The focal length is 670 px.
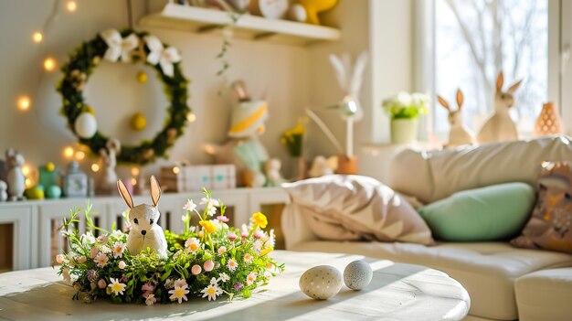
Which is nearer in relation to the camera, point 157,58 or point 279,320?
point 279,320

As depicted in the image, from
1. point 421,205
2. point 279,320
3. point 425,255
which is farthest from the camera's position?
point 421,205

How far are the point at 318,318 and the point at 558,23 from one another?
2.38m

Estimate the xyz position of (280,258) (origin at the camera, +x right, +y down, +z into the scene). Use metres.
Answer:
(-0.01, 0.29, 1.98)

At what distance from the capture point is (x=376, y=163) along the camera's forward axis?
370 cm

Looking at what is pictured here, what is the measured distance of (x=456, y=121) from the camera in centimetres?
318

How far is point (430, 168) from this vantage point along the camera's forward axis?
9.95ft

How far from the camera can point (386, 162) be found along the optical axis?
3.65 meters

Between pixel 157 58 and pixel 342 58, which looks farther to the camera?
pixel 342 58

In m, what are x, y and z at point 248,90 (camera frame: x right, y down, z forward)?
(-0.21, -0.39, 3.72)

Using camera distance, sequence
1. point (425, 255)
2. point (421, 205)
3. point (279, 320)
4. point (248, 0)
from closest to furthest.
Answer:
1. point (279, 320)
2. point (425, 255)
3. point (421, 205)
4. point (248, 0)

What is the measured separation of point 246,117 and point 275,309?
2.26 metres

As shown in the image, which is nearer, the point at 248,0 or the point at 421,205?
the point at 421,205

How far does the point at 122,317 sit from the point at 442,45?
291cm

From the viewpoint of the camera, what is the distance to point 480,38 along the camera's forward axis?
3.57m

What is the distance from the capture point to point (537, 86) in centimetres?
328

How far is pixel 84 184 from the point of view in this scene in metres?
2.97

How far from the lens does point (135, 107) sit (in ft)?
11.0

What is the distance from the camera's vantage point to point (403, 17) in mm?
3854

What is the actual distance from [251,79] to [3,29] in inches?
53.5

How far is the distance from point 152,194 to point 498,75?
88.1 inches

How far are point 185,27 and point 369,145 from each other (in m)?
1.18

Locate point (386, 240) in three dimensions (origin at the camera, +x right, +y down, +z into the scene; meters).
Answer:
(0.40, 0.32, 2.66)
